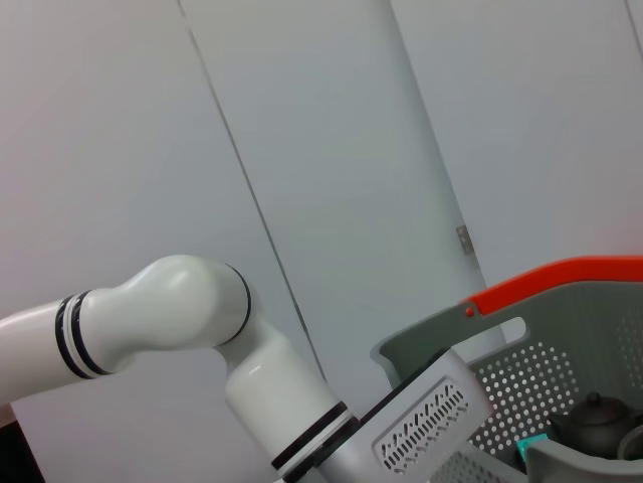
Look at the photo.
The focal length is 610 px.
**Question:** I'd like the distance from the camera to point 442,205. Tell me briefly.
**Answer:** I'd say 84.5 cm.

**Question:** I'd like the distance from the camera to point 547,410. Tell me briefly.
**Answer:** I'd say 62.8 cm.

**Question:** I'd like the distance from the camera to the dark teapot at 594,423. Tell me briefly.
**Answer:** I'd say 58.7 cm.

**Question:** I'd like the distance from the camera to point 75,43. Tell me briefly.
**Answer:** I'd say 74.2 cm.

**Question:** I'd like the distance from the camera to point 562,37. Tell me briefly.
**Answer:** I'd say 55.4 cm.

